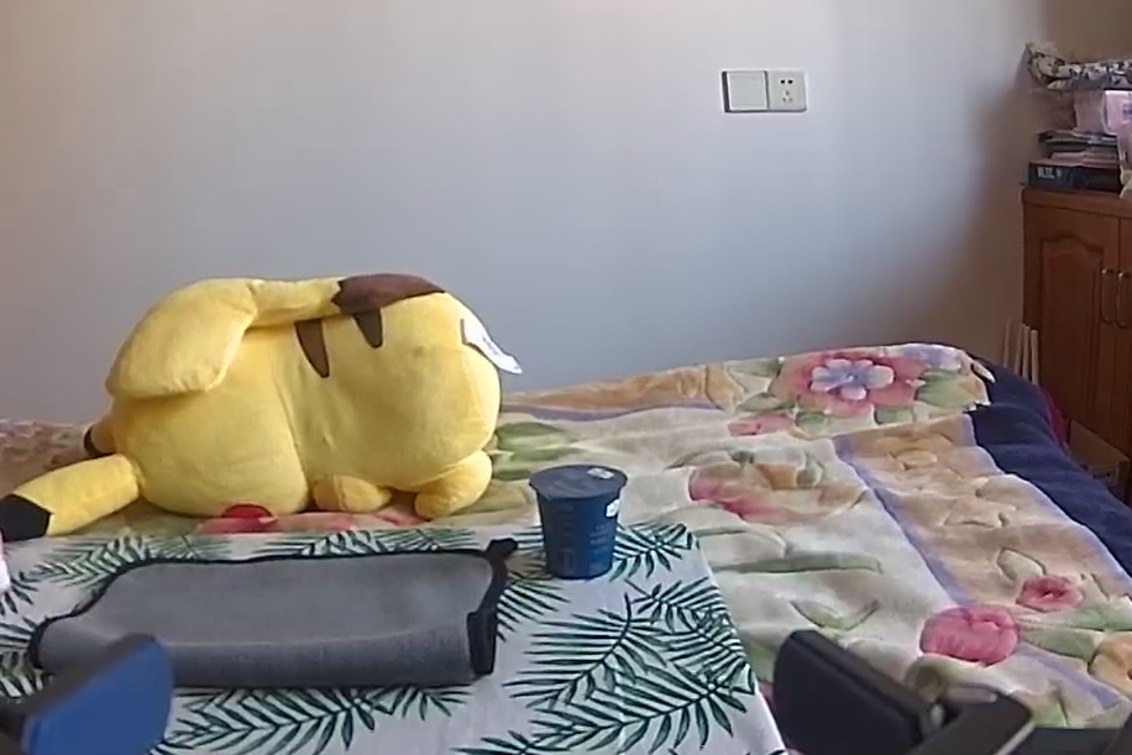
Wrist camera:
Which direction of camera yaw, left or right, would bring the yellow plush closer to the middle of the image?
left

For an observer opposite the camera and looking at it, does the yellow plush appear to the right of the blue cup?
yes

